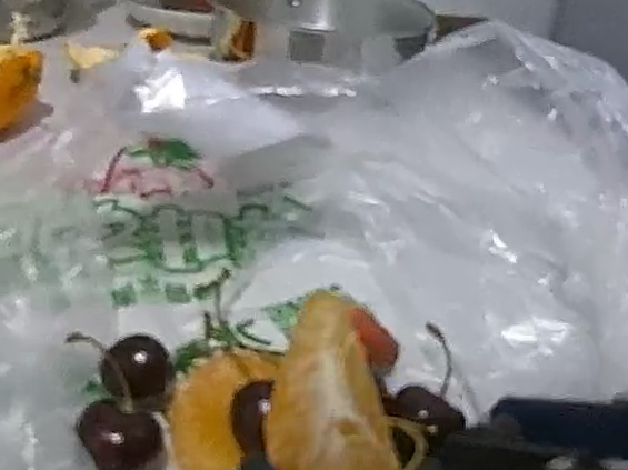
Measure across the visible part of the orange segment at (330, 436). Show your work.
Physical span: about 2.2 cm
Endpoints: (267, 445), (392, 428)
Span in the image = sqrt((392 - 267)^2 + (445 - 428)^2) = 126 px
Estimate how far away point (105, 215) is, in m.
0.29
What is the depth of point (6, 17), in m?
0.50
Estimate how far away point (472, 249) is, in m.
0.31
